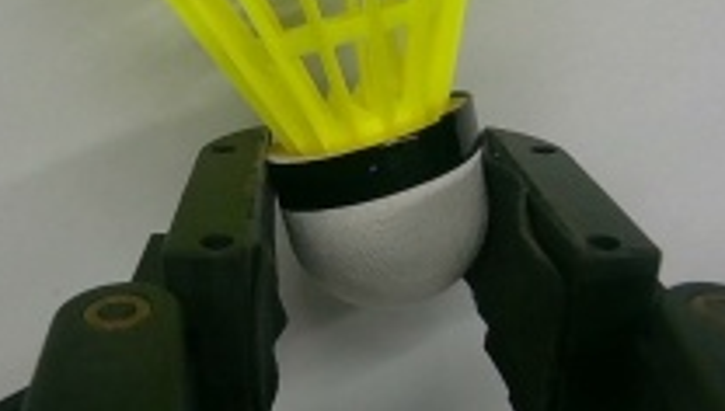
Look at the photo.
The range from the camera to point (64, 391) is six centimetres.
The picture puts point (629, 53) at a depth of thirteen centimetres.
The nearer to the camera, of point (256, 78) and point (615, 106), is point (256, 78).
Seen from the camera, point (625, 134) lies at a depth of thirteen centimetres.
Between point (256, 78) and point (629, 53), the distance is eight centimetres.
